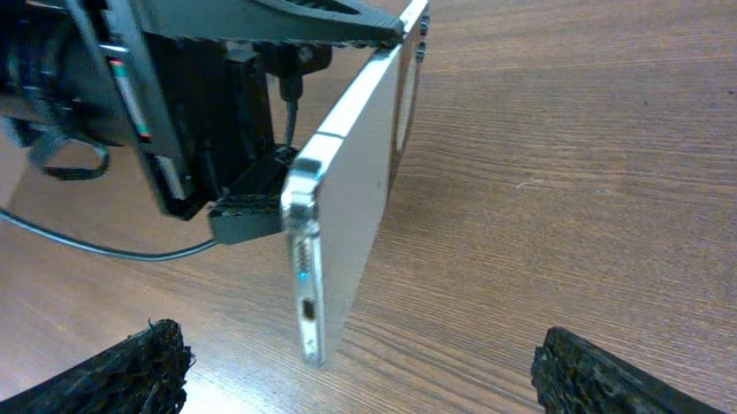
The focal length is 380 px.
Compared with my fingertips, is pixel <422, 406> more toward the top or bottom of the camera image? bottom
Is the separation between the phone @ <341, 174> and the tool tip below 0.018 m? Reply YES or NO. NO
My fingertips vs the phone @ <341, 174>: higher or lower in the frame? lower
